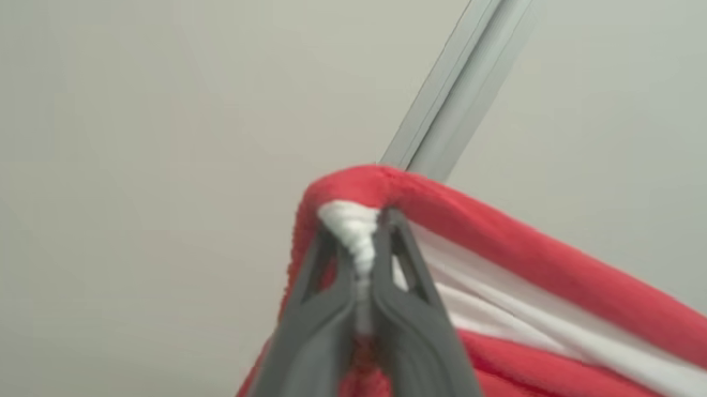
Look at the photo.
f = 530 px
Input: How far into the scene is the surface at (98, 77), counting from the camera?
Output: ~13.7 inches
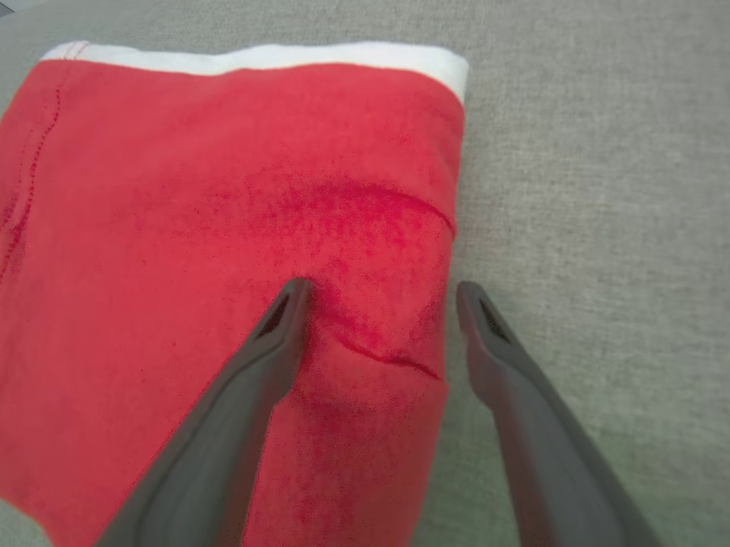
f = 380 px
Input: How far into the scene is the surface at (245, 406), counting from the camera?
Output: ~2.8 inches
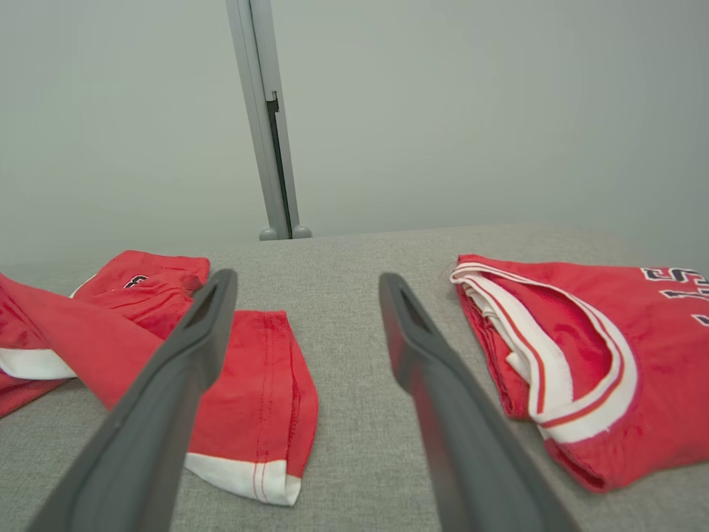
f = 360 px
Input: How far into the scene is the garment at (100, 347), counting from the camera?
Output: ~8.7 inches
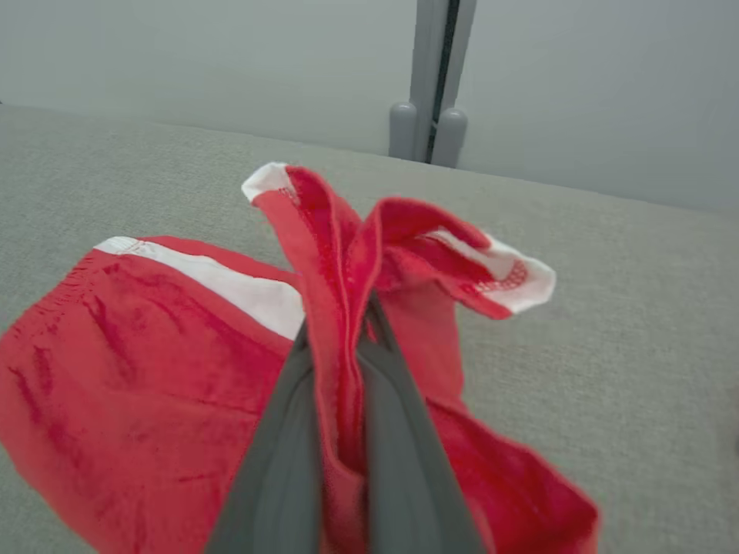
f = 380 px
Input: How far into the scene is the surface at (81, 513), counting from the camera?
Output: ~5.9 inches
